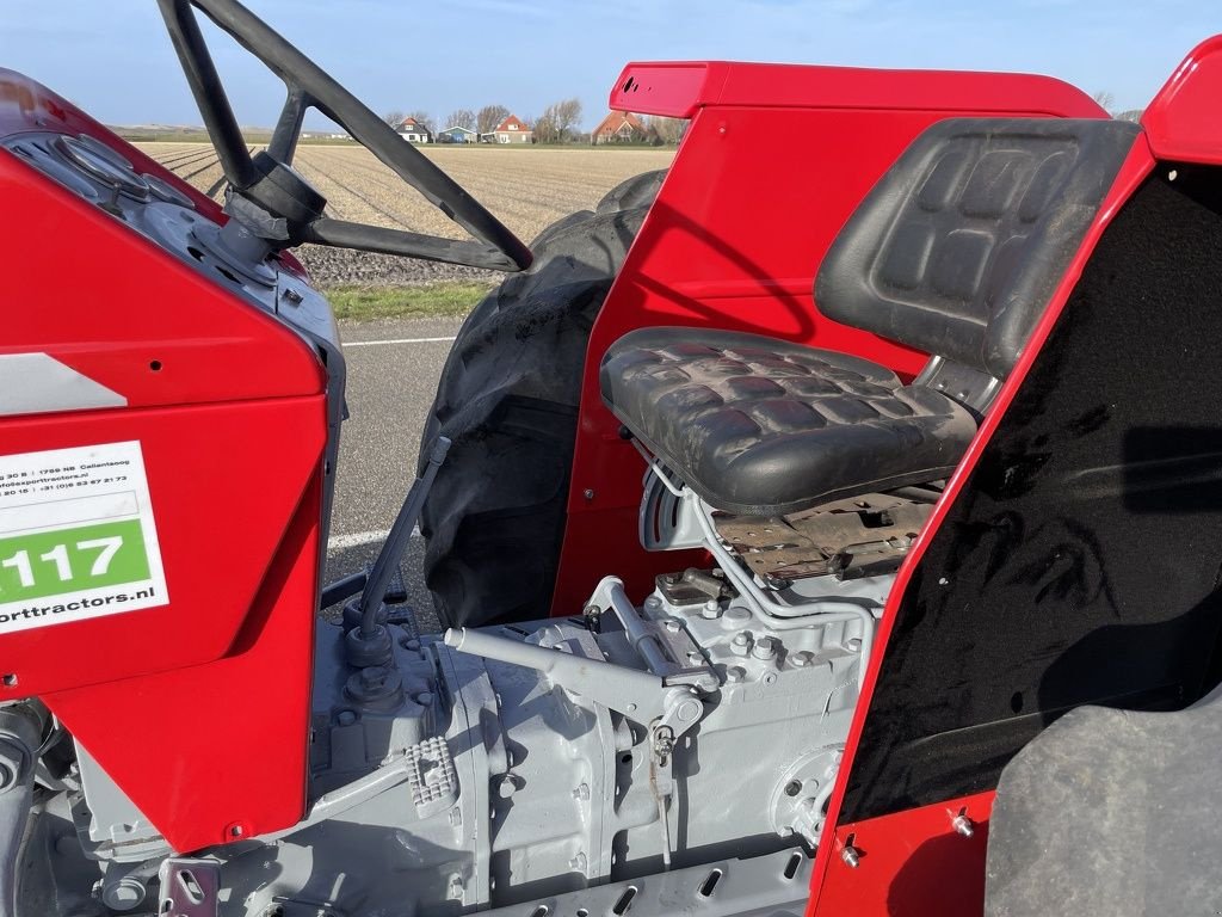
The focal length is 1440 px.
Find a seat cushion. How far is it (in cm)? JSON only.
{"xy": [777, 419], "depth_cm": 171.3}
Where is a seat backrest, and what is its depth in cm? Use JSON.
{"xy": [971, 235], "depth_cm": 190.1}
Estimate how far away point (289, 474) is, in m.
1.407
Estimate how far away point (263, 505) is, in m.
1.406
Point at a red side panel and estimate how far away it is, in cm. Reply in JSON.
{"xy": [753, 244], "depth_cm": 197.8}
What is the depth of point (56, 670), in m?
1.387
